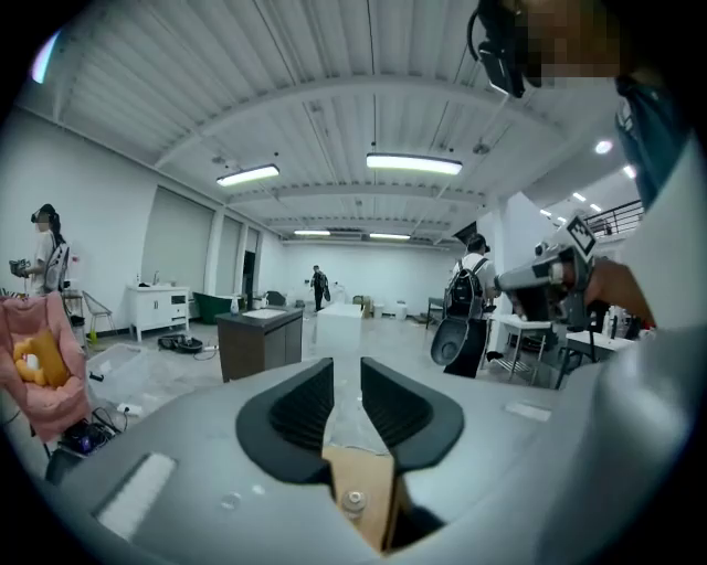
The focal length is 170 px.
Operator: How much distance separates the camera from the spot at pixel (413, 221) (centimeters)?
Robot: 438.9cm.
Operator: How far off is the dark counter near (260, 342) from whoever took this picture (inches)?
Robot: 43.4in.
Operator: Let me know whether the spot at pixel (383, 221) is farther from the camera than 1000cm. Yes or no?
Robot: No.
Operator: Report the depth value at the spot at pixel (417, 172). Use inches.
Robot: 91.4in.
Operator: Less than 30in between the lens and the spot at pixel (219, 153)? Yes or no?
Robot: No.
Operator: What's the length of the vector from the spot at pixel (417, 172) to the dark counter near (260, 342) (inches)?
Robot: 121.7in.
